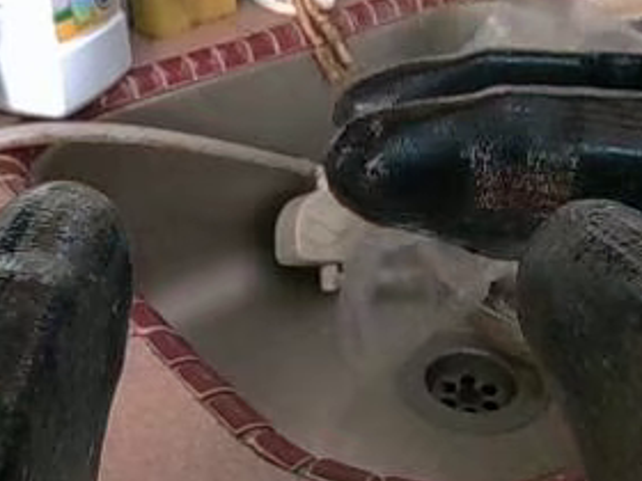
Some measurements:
What's the distance to the surface at (159, 106) from the camera position, in millimeters? No need to be exact.
505

What's the distance to the surface at (455, 459) from the camera position, in millimeters? No need to be exact.
498

What's the distance to the surface at (150, 436) from the camera position, in millimeters? No need to be exact.
277

What's the distance to the surface at (175, 234) from the camera position, in millimeters? No need to be exact.
542

What's the distance to the surface at (599, 223) from the camera position, in millimeters? No need to be exact.
100

What's the distance to the surface at (631, 154) from the camera position, in millimeters? No need to be exact.
156

Let me check the distance from the surface at (150, 436) to the surface at (631, 154). In millimeters, please. No need to be exact.
174

Measure the straight-line distance from the surface at (455, 459) to the surface at (159, 106). In millimeters, please. No need to be exact.
246

